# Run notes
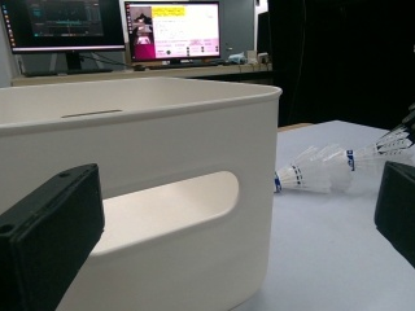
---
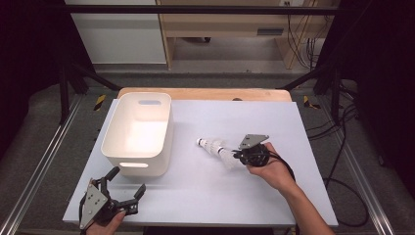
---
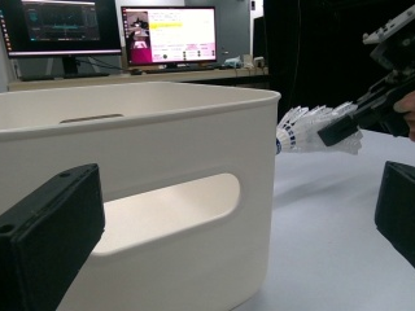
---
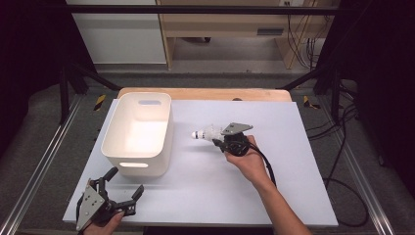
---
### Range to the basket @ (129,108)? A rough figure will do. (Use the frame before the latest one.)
Depth: 37 centimeters.

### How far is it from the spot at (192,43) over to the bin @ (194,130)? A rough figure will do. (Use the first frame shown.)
Roughly 190 centimeters in a straight line.

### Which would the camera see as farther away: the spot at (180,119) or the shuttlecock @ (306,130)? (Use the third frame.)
The more distant is the shuttlecock @ (306,130).

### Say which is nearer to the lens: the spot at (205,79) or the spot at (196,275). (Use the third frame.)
Looks like the spot at (196,275).

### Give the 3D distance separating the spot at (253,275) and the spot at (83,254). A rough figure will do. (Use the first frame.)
About 14 centimeters.

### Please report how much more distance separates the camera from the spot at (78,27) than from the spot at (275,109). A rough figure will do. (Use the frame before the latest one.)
My estimate is 138 centimeters.

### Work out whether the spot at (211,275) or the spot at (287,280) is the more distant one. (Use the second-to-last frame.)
I'd go with the spot at (287,280).

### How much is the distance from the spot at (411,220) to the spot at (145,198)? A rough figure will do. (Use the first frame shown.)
Estimated: 31 centimeters.

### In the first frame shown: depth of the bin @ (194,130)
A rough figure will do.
Close to 13 centimeters.

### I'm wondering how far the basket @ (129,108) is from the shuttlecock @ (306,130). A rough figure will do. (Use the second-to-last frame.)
Around 23 centimeters.

